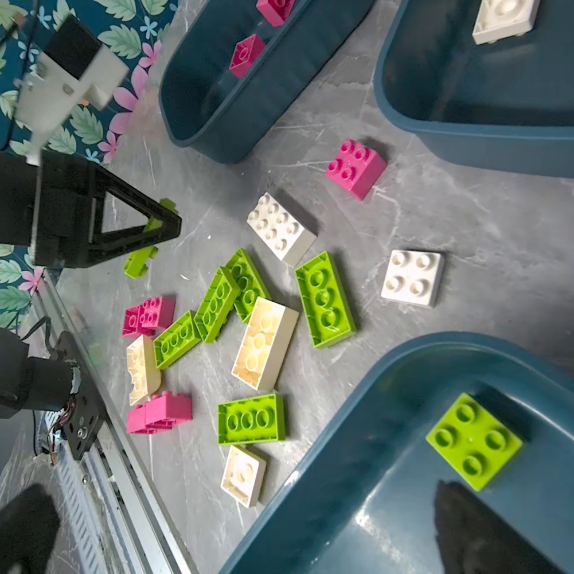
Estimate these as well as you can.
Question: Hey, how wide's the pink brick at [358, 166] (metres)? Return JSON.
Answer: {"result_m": 0.034}

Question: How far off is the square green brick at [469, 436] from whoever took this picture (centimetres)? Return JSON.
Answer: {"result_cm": 19.0}

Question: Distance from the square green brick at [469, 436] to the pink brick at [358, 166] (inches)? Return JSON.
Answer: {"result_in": 7.2}

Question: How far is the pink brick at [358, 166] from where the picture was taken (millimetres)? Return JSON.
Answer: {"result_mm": 287}

